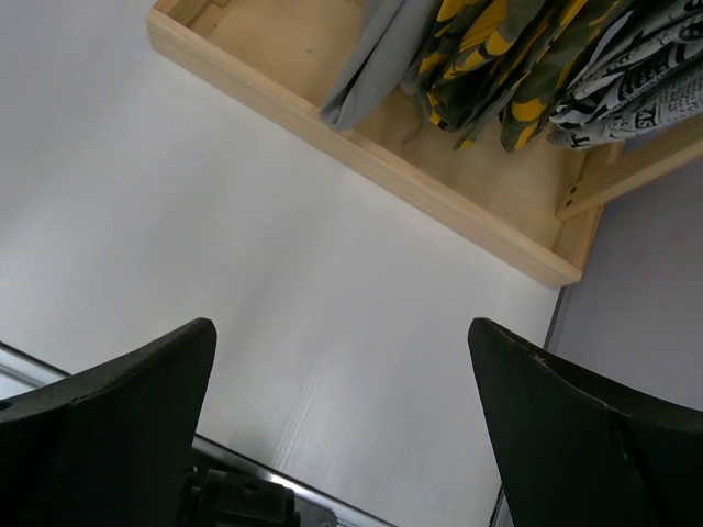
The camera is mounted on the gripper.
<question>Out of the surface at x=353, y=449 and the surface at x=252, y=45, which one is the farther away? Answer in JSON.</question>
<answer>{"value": "surface at x=252, y=45"}</answer>
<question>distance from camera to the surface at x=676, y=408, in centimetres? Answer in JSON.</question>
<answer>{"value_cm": 8.2}</answer>
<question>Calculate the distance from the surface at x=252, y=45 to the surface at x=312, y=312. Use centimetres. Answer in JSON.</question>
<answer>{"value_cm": 33.5}</answer>
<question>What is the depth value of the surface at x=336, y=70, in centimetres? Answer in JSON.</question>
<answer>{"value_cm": 54.6}</answer>
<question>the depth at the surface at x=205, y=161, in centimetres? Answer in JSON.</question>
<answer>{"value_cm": 48.3}</answer>
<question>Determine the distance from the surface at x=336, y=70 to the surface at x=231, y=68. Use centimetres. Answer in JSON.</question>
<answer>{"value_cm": 14.2}</answer>
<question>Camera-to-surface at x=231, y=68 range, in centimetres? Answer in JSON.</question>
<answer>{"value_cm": 46.5}</answer>
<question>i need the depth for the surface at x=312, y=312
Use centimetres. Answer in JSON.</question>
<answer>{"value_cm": 47.5}</answer>
